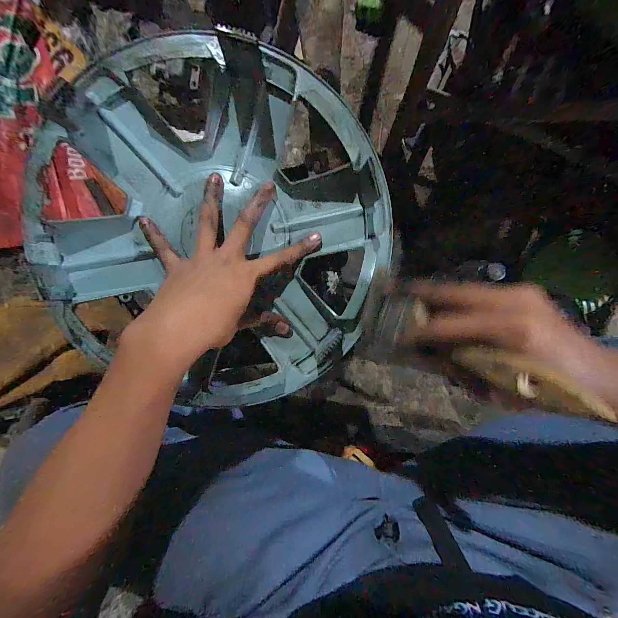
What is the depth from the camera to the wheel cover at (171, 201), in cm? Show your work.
Opposite edges: (208, 31), (208, 407)
True span across the line of sight ~ 38.3 cm
Span in pixels = 407 - 31 = 376 px
Focal length ~ 270 px
Distance = focal length * true span / span in pixels = 270 * 38.3 / 376 = 27.5 cm
